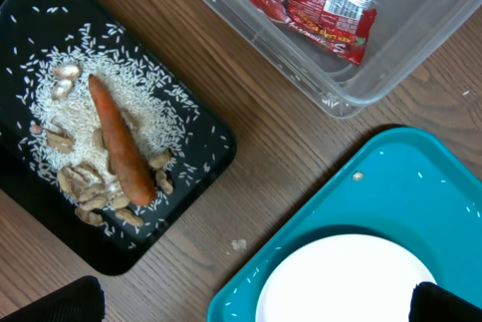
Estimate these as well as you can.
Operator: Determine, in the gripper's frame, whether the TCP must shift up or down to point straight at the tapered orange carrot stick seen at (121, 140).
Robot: down
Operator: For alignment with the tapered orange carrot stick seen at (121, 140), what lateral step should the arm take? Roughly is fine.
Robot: 127 millimetres left
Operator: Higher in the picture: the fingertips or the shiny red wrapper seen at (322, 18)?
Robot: the shiny red wrapper seen at (322, 18)
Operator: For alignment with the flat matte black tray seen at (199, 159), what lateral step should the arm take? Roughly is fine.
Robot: 58 millimetres left
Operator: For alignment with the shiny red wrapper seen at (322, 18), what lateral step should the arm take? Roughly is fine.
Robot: 54 millimetres right
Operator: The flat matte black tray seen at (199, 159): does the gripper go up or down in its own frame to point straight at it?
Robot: down
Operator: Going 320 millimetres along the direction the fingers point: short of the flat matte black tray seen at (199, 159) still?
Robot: no
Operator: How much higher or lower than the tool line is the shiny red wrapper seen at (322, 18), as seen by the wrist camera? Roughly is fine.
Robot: 76 millimetres up
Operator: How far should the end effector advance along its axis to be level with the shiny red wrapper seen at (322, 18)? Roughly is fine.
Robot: 235 millimetres
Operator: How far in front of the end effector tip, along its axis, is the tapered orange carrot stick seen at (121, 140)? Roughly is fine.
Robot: 216 millimetres
